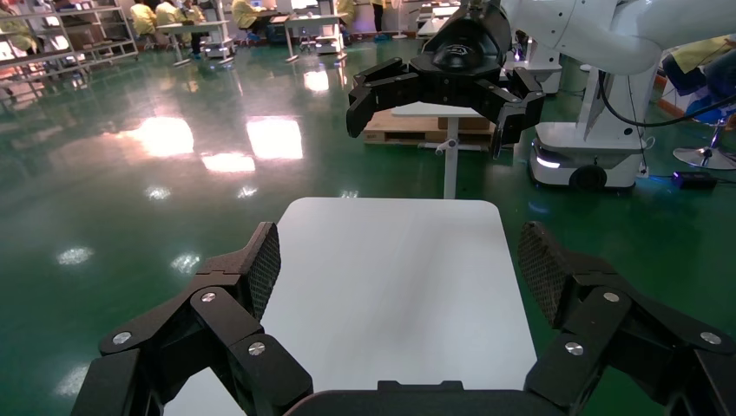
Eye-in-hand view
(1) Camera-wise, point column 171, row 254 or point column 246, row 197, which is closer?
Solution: Point column 171, row 254
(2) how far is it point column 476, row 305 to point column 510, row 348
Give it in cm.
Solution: 10 cm
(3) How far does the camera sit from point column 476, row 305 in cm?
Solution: 72 cm
